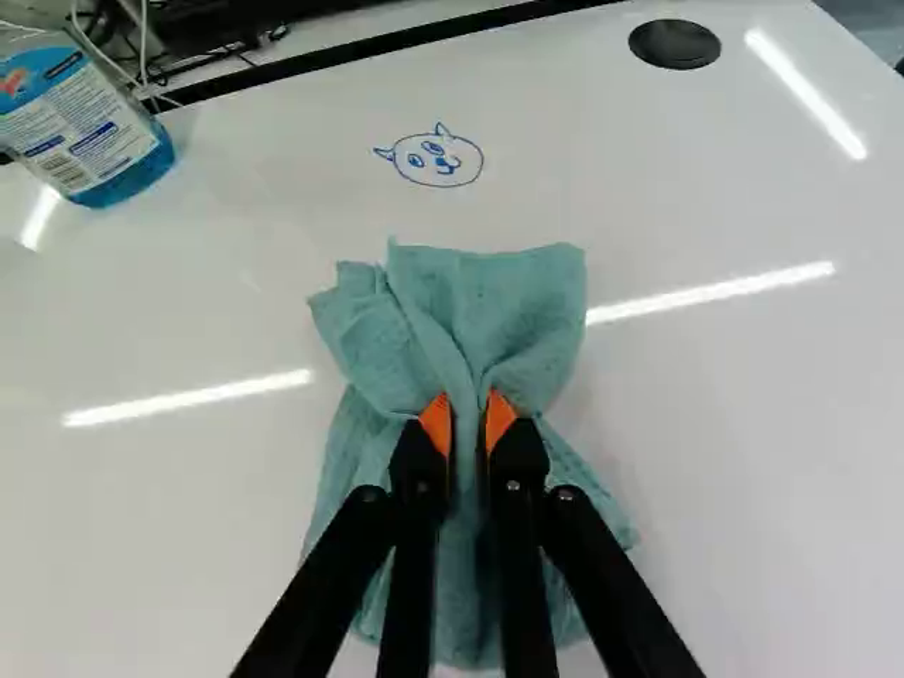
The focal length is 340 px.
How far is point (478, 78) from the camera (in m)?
0.34
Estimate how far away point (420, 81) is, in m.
0.35
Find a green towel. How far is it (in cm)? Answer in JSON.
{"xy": [459, 324], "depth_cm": 17.0}
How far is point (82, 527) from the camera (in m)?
0.21
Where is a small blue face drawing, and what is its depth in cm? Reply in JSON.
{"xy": [441, 158], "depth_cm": 30.2}
